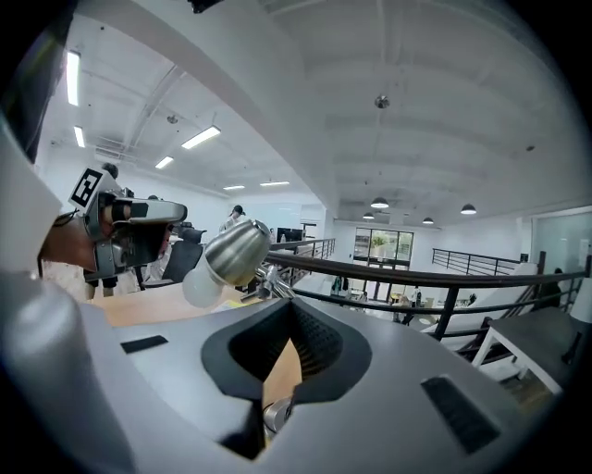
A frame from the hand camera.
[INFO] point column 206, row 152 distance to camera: 13 ft.
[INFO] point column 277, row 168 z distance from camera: 17 ft.
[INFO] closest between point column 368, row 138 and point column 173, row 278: Point column 173, row 278.
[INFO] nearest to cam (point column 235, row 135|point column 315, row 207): Point column 235, row 135.
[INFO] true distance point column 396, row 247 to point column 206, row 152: 33 ft.
